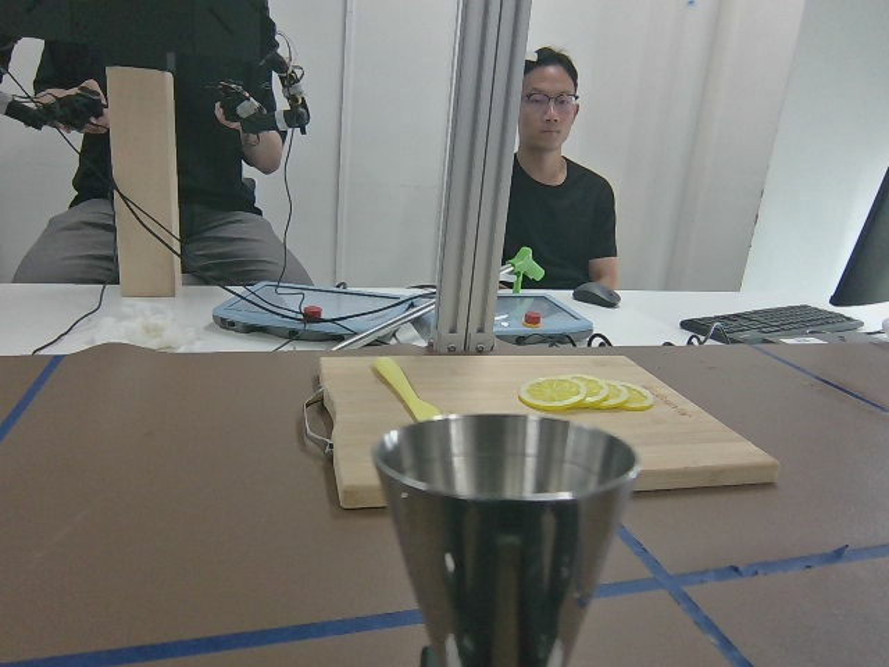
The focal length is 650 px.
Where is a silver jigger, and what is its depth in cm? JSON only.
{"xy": [507, 503], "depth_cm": 11.9}
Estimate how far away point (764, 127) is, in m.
2.265
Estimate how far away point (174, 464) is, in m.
0.445
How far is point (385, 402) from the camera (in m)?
0.532
